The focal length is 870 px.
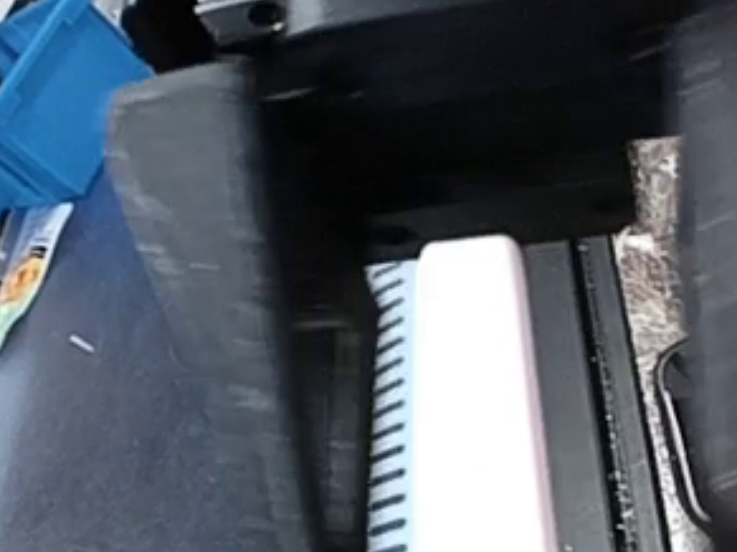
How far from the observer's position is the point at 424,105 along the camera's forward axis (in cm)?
12.6

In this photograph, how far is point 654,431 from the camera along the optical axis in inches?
11.48

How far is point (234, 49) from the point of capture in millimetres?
128

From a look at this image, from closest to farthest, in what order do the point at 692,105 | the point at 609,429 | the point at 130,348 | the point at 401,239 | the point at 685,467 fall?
the point at 692,105 → the point at 401,239 → the point at 685,467 → the point at 609,429 → the point at 130,348

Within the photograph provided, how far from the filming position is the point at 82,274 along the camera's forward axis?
1.988 feet

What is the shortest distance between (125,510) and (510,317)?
0.395 meters

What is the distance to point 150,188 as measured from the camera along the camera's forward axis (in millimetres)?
106

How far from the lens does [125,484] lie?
1.460 feet

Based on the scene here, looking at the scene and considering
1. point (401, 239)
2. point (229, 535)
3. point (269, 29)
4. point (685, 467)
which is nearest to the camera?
point (269, 29)

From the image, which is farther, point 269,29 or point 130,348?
point 130,348

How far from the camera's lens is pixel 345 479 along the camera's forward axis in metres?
0.118

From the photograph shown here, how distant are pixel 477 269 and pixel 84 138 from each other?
2.119ft

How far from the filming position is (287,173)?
0.387 ft

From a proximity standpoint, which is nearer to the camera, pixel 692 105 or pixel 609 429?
pixel 692 105

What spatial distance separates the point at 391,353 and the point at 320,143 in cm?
25.5

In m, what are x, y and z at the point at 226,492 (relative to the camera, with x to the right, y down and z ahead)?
(-0.068, 0.100, 0.397)

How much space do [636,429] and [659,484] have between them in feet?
0.077

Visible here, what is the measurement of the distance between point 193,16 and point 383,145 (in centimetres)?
3.7

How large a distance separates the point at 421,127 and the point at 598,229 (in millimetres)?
40

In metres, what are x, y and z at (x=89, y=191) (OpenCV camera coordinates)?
(-0.226, -0.068, 0.678)

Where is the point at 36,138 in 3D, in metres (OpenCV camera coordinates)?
(-0.261, -0.107, 0.644)

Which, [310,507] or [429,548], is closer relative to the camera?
[429,548]

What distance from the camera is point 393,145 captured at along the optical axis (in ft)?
0.453
